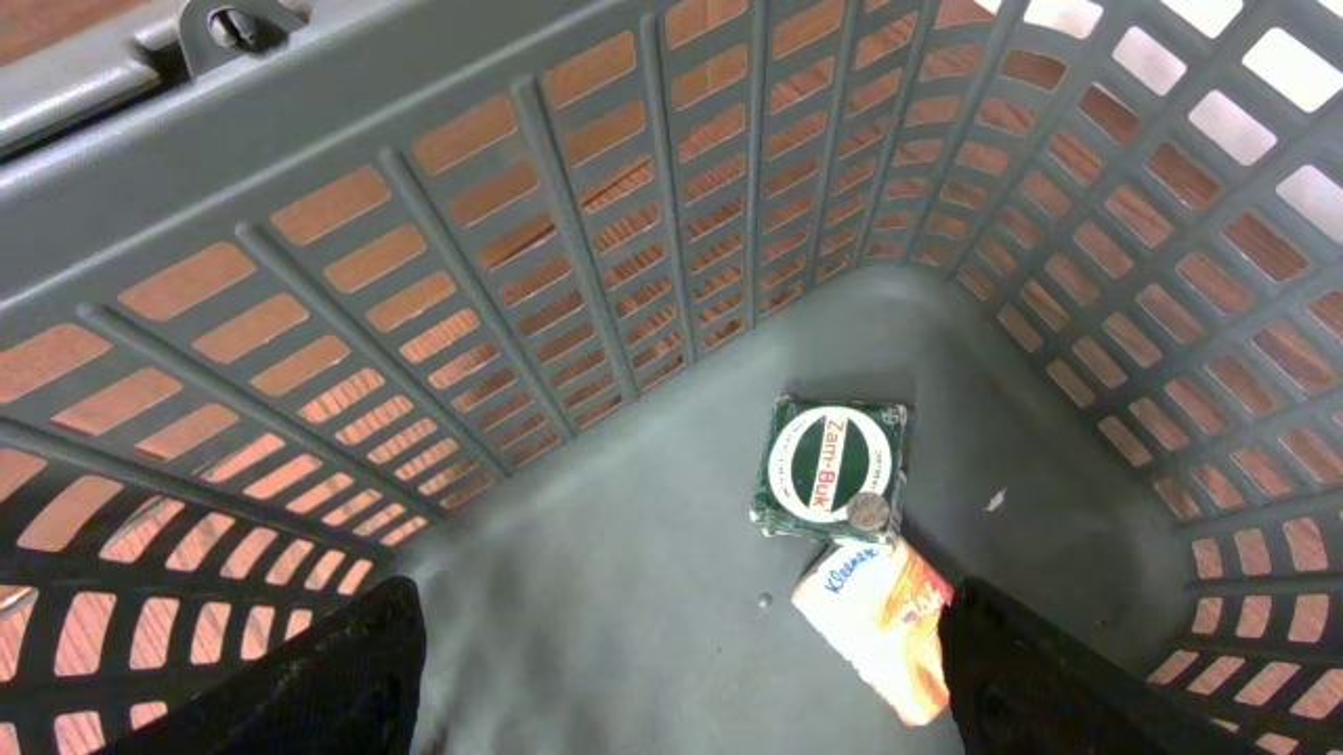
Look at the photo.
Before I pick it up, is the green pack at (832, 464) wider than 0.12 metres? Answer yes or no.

no

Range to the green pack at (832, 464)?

Close to 30.8 centimetres.

